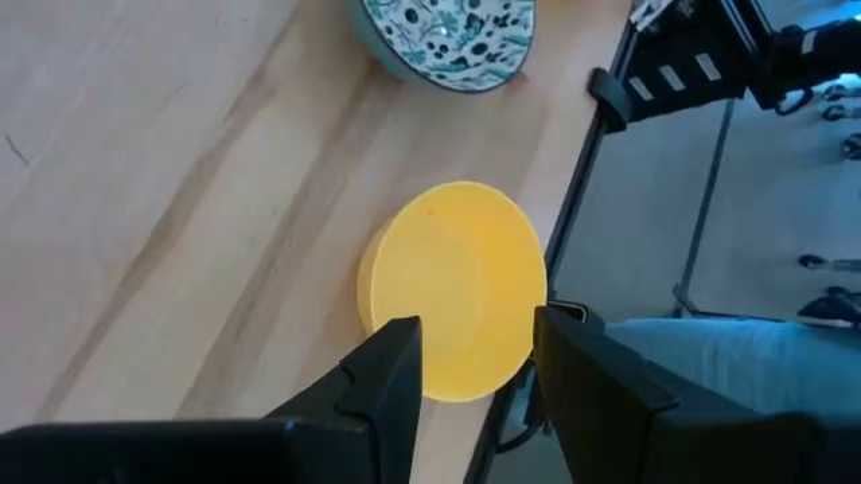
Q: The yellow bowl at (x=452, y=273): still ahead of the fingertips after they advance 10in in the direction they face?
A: no
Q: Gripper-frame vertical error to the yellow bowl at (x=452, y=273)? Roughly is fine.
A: down: 2in
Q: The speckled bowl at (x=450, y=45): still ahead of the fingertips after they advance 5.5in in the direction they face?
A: yes
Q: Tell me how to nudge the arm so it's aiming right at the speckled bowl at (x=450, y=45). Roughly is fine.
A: left: 0in, up: 3in
